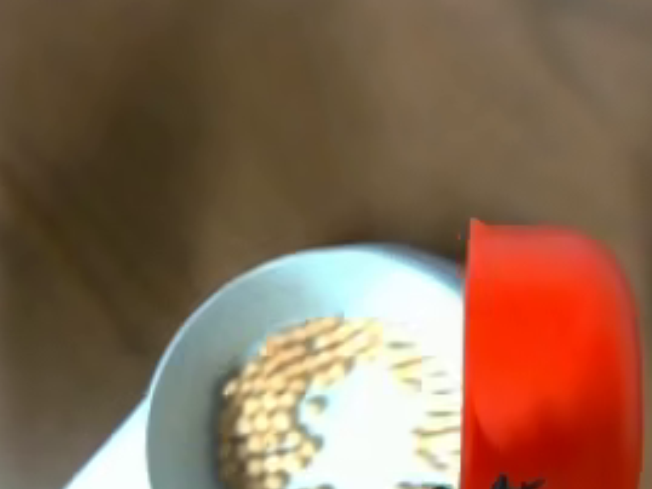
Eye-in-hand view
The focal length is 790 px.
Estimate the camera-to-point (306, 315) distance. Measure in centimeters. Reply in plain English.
It's about 29.9 centimetres away.
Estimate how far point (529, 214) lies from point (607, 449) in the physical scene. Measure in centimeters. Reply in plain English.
I'd say 24.6 centimetres.
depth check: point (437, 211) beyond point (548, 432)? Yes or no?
Yes.
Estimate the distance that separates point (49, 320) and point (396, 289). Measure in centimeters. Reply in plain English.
Close to 16.4 centimetres.
